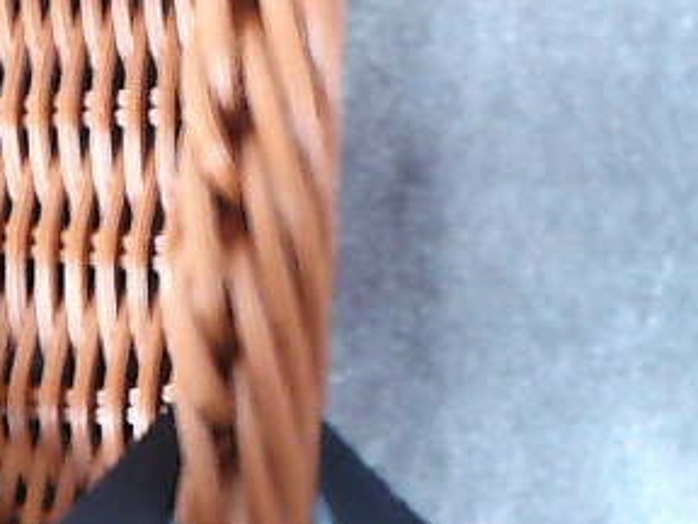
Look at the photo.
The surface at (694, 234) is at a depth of 15.3cm.
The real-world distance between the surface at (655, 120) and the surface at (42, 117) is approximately 9.5cm.
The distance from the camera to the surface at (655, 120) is 15.4cm.
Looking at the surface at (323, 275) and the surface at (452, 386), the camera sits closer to the surface at (323, 275).
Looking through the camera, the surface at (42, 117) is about 17.5cm away.
